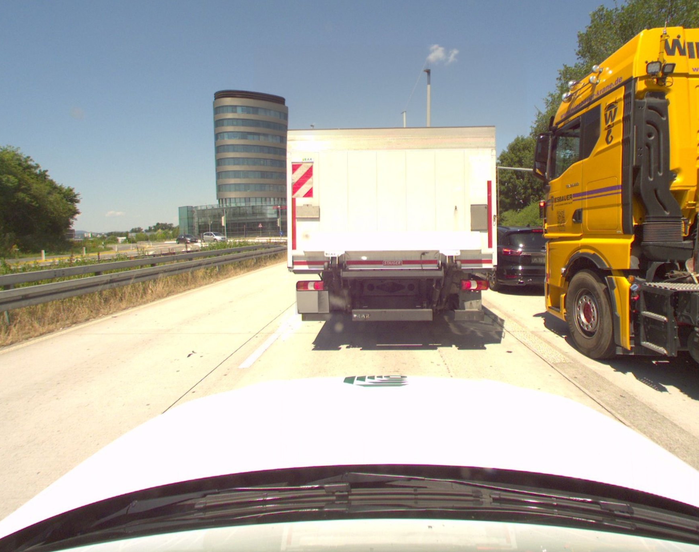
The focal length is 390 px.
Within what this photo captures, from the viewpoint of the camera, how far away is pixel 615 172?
12.7ft

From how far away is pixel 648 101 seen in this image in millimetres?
3671

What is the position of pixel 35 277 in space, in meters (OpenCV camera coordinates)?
(-5.41, -0.02, 7.09)

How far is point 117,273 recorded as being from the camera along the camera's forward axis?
8749 mm

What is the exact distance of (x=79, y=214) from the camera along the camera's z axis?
6349 centimetres

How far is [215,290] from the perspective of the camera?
423 inches

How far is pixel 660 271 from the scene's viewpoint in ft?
13.9

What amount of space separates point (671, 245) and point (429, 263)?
2506 mm

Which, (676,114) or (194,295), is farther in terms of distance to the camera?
(194,295)

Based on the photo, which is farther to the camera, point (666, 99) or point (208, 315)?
point (208, 315)

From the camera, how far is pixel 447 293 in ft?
17.5

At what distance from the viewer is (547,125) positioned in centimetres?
553

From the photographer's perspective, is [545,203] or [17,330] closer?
[545,203]

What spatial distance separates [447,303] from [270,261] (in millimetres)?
14681

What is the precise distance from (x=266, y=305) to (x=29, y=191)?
38.4m

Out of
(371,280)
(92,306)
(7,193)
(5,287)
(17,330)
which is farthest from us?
(7,193)

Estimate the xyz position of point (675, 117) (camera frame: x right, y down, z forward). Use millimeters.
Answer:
(3343, -1590, 3638)

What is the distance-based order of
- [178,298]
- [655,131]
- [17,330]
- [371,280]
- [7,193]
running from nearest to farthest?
[655,131]
[371,280]
[17,330]
[178,298]
[7,193]

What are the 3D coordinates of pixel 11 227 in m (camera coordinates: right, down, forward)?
(-26.51, -3.89, 31.75)

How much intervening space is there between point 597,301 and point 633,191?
1248mm

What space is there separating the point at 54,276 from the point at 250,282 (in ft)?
17.3

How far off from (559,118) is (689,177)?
198cm

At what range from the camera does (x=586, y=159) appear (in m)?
4.44
